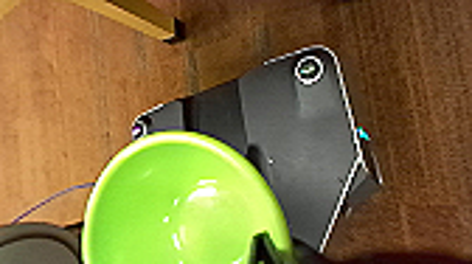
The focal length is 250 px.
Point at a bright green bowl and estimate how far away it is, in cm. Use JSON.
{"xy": [184, 203], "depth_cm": 17.0}
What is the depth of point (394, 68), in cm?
68.9
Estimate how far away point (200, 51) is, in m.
1.01
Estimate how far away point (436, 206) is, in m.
0.65
